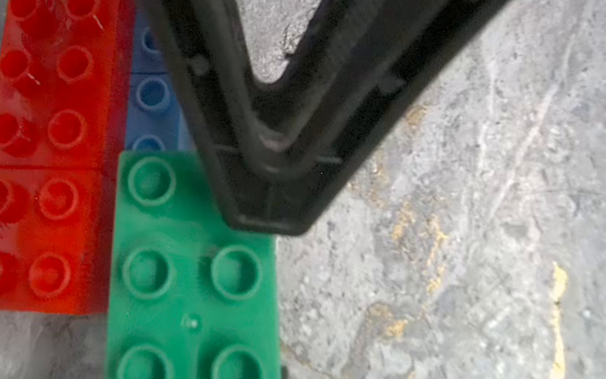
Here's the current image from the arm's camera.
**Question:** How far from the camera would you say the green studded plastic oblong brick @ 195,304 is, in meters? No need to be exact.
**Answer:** 0.09

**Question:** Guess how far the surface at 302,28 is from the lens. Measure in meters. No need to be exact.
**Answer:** 0.16

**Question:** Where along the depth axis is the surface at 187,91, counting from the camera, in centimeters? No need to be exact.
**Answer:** 7

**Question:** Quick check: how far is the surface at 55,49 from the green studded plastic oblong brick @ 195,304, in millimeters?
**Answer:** 78

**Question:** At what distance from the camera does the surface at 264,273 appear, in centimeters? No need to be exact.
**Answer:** 10

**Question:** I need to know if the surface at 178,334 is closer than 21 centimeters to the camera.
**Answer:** Yes.

